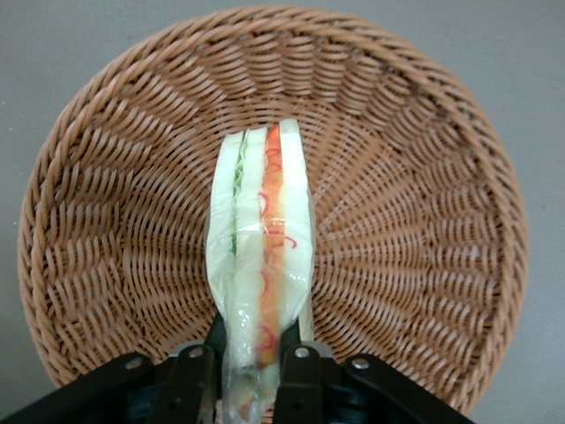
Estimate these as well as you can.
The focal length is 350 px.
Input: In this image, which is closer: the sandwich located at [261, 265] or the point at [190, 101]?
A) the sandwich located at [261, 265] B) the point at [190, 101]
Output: A
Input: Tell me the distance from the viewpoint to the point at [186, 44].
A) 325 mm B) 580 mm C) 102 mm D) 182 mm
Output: D
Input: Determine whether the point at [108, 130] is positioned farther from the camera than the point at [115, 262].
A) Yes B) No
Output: B
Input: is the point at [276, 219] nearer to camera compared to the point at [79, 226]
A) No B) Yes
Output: B
